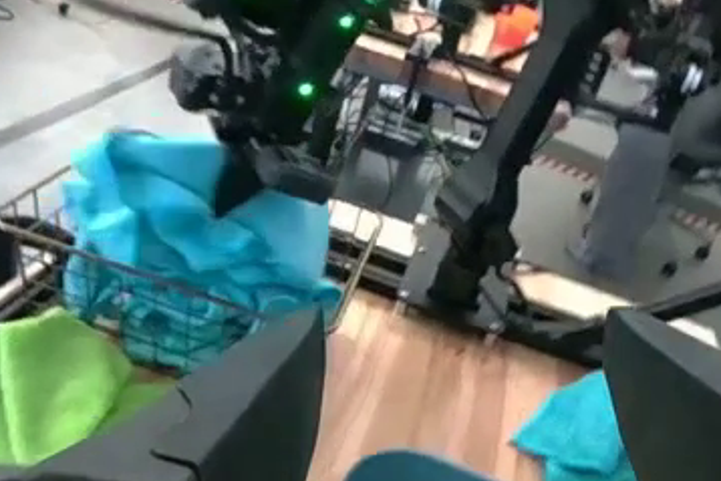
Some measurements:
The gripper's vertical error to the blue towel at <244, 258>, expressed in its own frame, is 151 millimeters down.
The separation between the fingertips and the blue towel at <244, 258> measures 450 millimeters.
